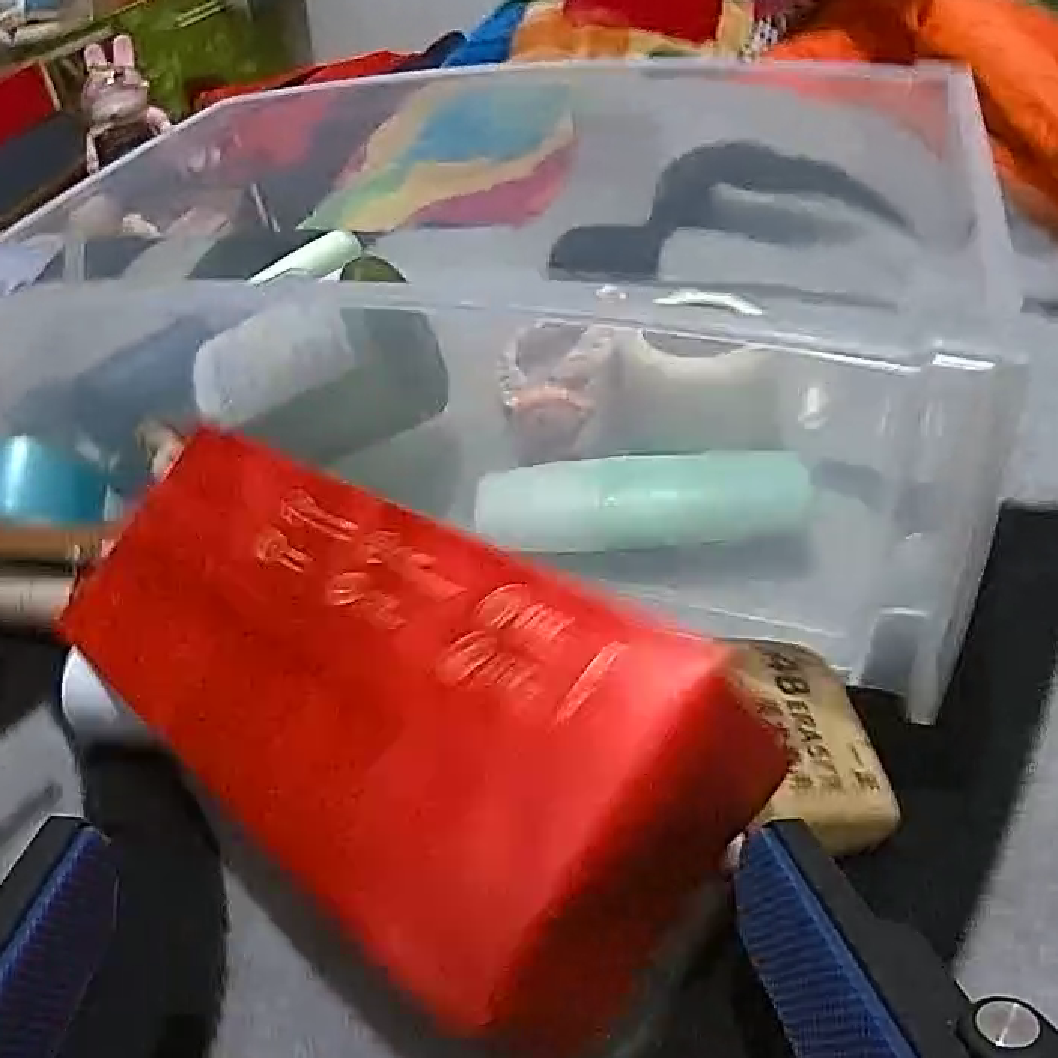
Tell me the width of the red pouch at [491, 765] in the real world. Around 1.9in
